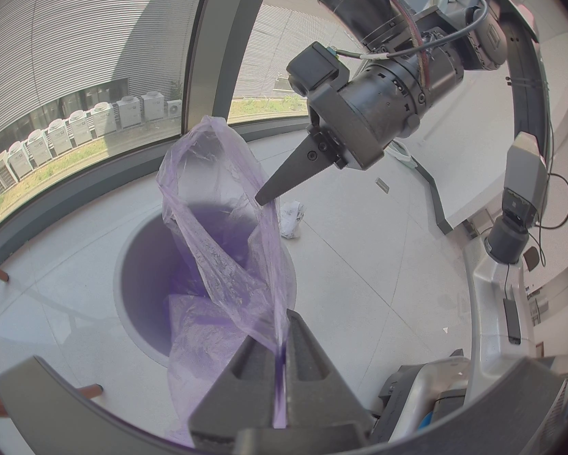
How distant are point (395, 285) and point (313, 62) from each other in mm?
819

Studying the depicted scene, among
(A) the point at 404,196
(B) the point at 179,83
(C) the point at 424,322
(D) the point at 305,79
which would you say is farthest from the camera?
(A) the point at 404,196

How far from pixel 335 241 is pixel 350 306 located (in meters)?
0.241

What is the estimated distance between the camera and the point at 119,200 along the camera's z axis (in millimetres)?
401

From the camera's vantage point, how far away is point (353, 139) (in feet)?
0.272

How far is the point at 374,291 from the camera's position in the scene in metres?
0.608

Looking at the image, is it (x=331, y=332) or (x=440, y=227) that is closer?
(x=331, y=332)

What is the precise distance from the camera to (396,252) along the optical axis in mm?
796

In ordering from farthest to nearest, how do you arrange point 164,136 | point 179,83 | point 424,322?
point 424,322 > point 164,136 > point 179,83

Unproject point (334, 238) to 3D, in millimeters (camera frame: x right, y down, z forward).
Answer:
(192, 42, 669)

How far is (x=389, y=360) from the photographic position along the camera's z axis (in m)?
0.475

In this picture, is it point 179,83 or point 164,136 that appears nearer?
point 179,83

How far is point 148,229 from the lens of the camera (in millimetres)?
197

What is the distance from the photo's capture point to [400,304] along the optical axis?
626 mm

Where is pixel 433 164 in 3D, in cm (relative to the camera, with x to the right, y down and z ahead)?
(207.8, -84.3, 195.1)

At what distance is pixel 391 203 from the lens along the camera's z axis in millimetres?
1061

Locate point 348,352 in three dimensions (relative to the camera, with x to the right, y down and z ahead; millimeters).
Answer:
(193, 369, 448)

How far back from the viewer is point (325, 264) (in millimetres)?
584

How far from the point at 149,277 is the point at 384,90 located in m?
0.324

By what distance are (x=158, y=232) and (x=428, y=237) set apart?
148.0cm

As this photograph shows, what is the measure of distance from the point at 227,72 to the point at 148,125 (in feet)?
1.029

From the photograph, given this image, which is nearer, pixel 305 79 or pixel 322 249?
pixel 305 79

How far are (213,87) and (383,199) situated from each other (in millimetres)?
1079
